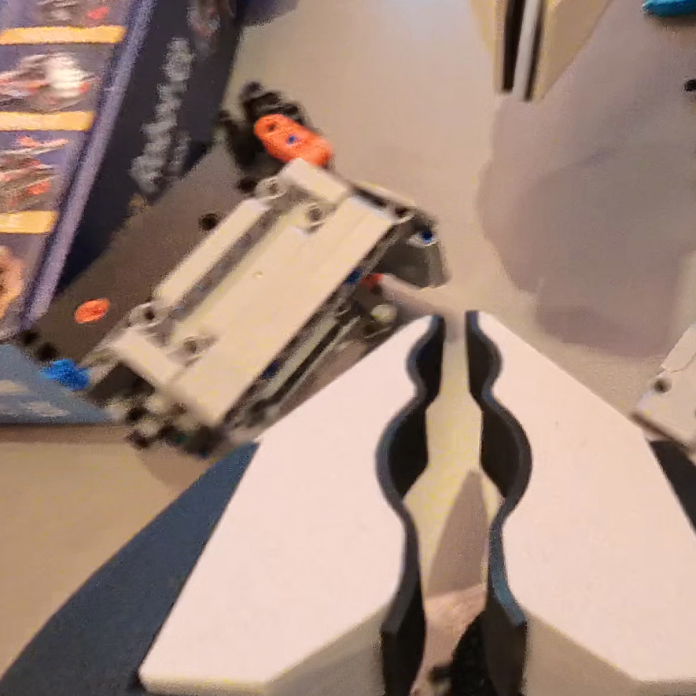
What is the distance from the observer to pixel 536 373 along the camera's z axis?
0.106 meters

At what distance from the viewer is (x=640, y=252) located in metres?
0.225

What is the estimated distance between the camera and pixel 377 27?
1.034ft

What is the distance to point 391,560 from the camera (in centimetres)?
7.5

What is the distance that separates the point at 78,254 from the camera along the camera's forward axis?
22.2 centimetres

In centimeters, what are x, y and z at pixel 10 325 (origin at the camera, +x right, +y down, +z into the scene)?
(-9.5, -0.6, 20.7)

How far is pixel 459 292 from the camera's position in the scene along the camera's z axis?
23.9 centimetres

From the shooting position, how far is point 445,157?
270mm

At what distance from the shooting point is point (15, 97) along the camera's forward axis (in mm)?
254

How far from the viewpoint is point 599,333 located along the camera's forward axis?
0.709 ft
